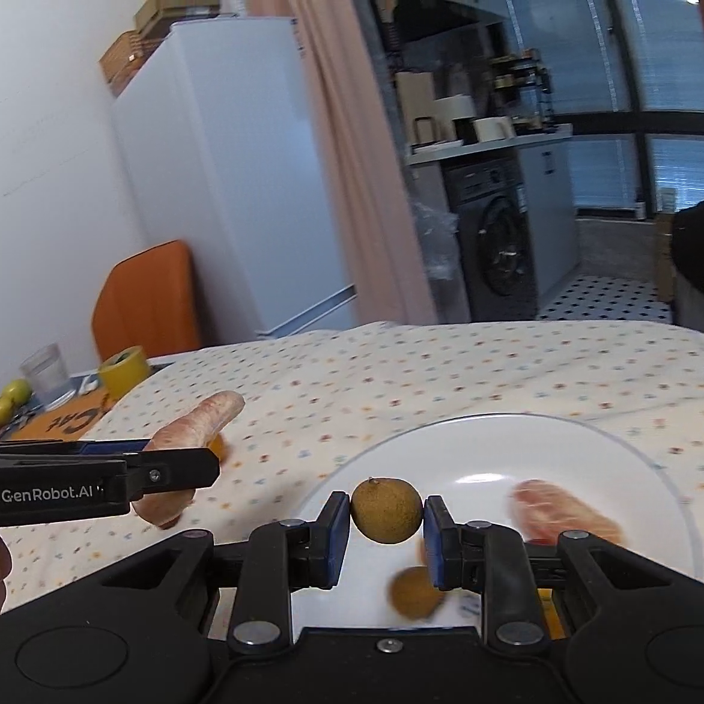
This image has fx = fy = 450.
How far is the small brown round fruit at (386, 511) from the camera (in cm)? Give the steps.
Real span ≈ 2.1 cm
Edge pixels: (386, 477), (386, 543)
Span in the image = 543 - 477 = 66 px
Distance from the camera = focal length × real span / span in the image = 450 × 2.1 / 66 = 14.3 cm
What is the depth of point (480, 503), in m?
0.256
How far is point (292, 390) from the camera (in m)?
0.453
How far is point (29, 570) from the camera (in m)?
0.286
